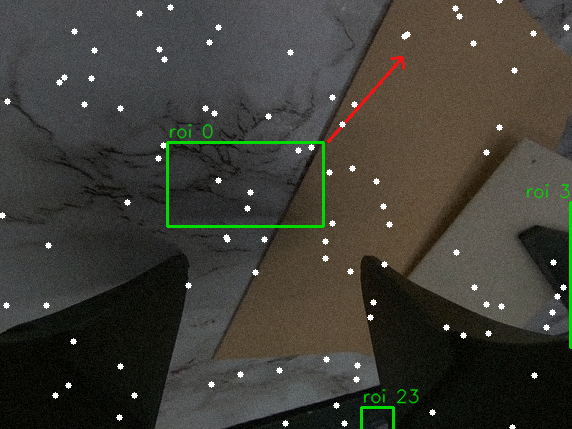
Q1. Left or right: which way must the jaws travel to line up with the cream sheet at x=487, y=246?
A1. Right

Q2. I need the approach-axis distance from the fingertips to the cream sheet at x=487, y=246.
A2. 3.8 centimeters

